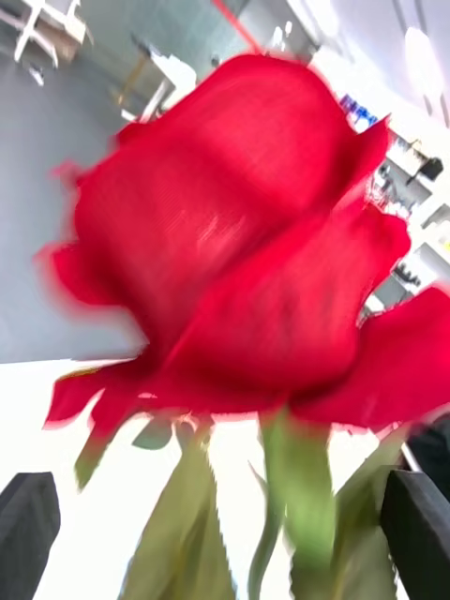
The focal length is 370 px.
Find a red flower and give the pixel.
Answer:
(234, 244)

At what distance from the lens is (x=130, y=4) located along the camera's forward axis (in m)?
3.79

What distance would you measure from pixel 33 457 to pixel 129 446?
0.12m

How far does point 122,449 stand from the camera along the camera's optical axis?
479mm

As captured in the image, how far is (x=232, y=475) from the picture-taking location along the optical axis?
0.57m

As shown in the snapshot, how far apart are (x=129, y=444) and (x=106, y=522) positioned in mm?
104

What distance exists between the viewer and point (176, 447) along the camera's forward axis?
0.54 m

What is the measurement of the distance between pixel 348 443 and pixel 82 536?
1.867ft

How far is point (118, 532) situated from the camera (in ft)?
1.32

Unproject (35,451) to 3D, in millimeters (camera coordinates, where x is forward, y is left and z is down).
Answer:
(407, 210, 169)

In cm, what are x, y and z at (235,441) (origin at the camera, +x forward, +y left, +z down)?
(63.3, -2.2, 24.3)

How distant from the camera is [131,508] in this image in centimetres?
43.3

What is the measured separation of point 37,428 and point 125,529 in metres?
0.15

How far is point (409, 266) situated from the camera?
3697 millimetres

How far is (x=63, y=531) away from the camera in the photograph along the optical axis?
1.215 feet
